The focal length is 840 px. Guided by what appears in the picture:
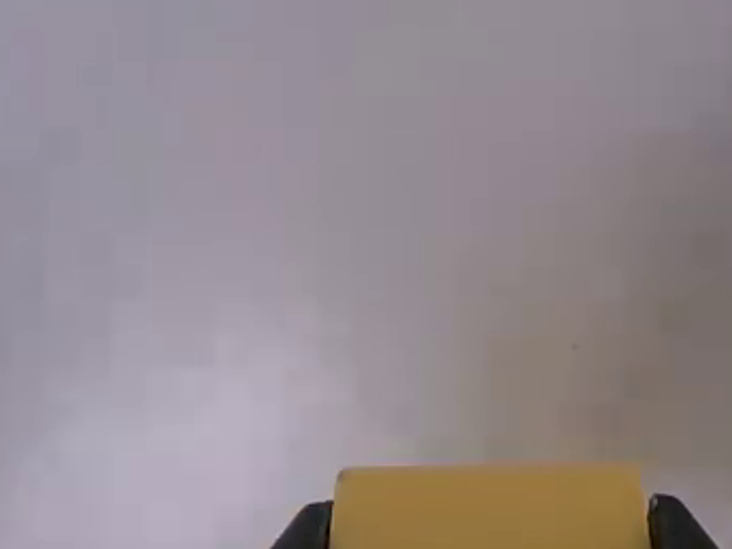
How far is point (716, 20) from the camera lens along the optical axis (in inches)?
3.96

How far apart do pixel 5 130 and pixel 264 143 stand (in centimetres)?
5.1

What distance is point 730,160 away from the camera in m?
0.11

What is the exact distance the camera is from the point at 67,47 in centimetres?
14.3

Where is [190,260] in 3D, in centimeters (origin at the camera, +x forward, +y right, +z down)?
(14.8, -2.9, -0.3)

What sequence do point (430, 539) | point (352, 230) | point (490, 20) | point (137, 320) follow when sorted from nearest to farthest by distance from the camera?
point (430, 539) < point (490, 20) < point (352, 230) < point (137, 320)

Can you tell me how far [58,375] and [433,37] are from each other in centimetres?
10.1

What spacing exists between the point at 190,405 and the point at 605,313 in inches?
3.13

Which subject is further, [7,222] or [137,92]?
[7,222]

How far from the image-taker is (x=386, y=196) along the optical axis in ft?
0.42

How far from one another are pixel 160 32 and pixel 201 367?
58 mm

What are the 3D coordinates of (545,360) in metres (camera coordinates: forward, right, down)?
(0.127, 0.028, 0.013)

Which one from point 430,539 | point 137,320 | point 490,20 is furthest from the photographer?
point 137,320

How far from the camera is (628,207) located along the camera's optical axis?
0.373 ft

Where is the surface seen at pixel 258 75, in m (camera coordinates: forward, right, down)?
(0.130, -0.016, -0.031)

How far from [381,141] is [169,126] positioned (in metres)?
0.04

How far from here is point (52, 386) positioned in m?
0.17

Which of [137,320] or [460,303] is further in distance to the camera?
[137,320]

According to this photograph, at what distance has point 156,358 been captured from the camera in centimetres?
15.9

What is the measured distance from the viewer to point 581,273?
0.12 m

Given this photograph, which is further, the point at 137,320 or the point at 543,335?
the point at 137,320

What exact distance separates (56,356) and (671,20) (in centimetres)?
12.7

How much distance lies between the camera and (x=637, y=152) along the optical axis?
0.363ft
